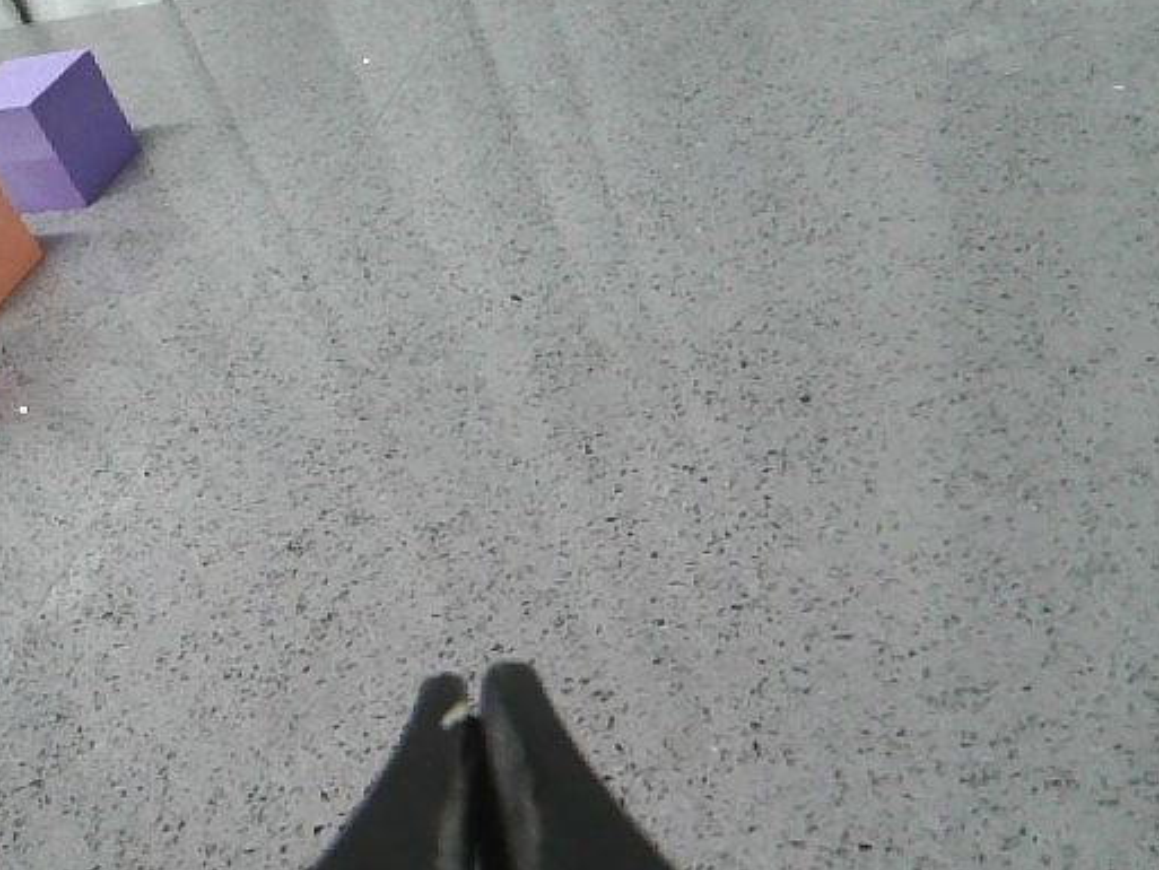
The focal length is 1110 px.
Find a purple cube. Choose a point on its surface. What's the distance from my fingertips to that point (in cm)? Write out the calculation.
Where the fingertips would meet: pixel (502, 756), depth ≈ 11.7 cm
Purple cube: pixel (46, 125), depth ≈ 56.6 cm
Forward = object depth - fingertip depth = 56.6 - 11.7 = 44.9 cm
Right of the fingertips ≈ -21.9 cm
Down from the fingertips ≈ -19.6 cm
Total distance = √(forward² + right² + down²) = √(44.9² + (-21.9)² + (-19.6)²) = 53.7 cm
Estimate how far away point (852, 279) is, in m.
0.381
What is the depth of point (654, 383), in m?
0.371
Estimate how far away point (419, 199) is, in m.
0.504
